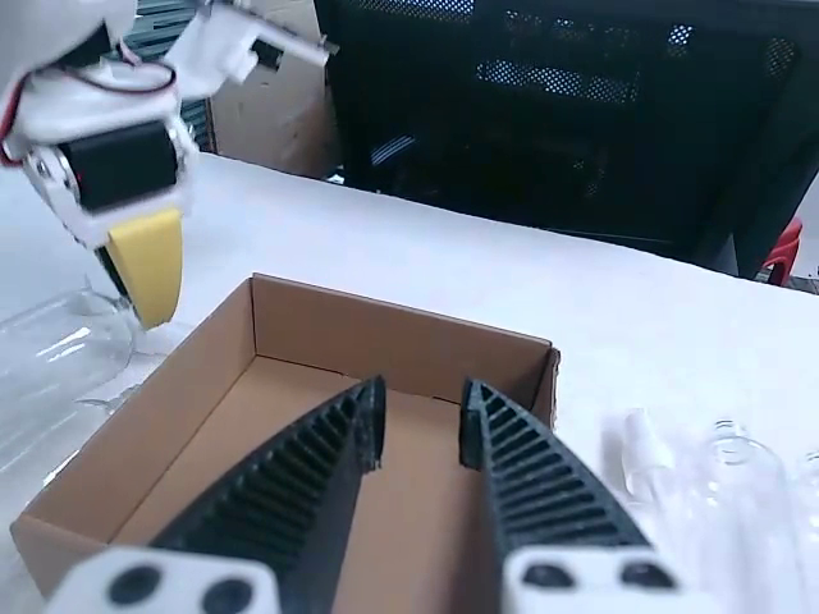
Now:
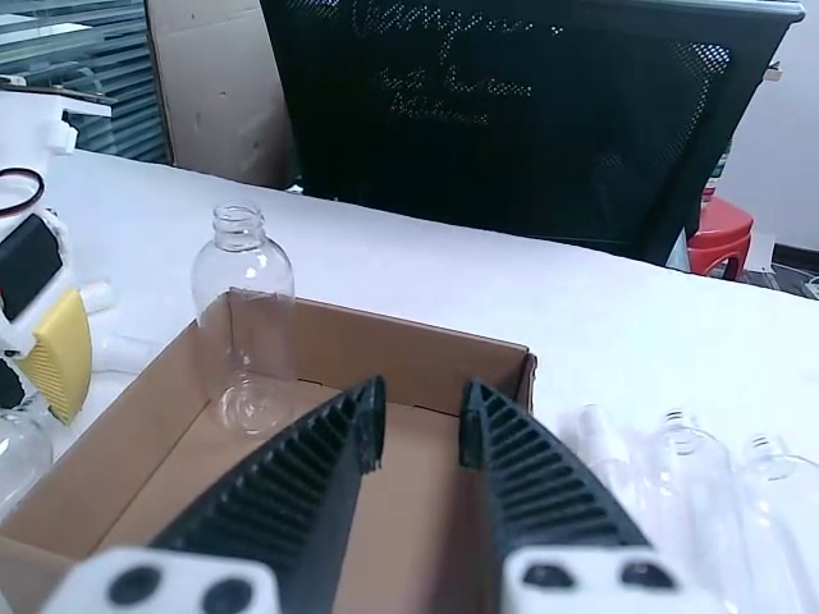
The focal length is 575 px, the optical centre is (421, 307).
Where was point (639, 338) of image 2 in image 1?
[686, 341]
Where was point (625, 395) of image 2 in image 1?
[671, 400]
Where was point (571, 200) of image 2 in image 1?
[616, 197]
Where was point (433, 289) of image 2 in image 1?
[472, 283]
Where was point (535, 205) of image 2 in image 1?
[578, 201]
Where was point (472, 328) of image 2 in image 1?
[512, 324]
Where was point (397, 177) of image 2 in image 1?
[437, 169]
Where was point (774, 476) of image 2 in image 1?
out of view
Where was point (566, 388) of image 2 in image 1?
[609, 390]
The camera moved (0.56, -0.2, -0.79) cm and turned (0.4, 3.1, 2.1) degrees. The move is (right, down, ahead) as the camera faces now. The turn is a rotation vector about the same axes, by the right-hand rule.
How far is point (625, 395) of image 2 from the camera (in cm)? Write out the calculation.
Match in image 1: (671, 400)
Lens distortion: small
Corrected for the turn = (671, 400) rotated by (-0.4, -3.1, -2.1) degrees = (638, 394)
Disparity in x = 638 - 625 = 13 px
Pixels from centre = 638 - 421 = 217 px
Depth = (focal length * move right - pixels from centre * move ahead) / disparity = (575 * 0.56 - 217 * (-0.79)) / 13 = (322 - (-171.43)) / 13 = 493.43 / 13 = 38.0 cm
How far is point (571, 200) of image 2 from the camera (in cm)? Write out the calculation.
Match in image 1: (616, 197)
Lens distortion: small
Corrected for the turn = (616, 197) rotated by (-0.4, -3.1, -2.1) degrees = (578, 197)
Disparity in x = 578 - 571 = 7 px, too small to triangulate
Depth by eye ~ 69.1 cm
